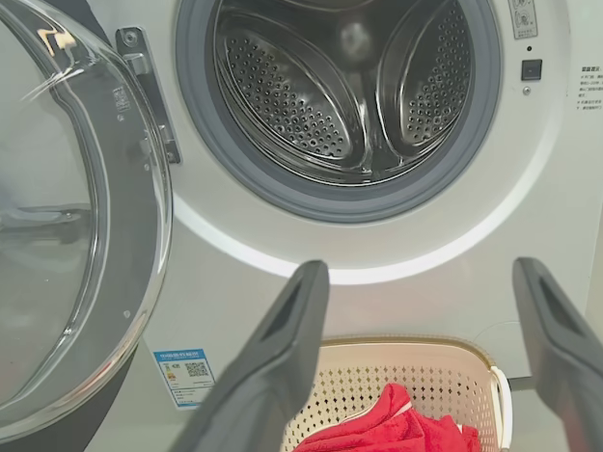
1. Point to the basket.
412,364
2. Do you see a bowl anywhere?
no
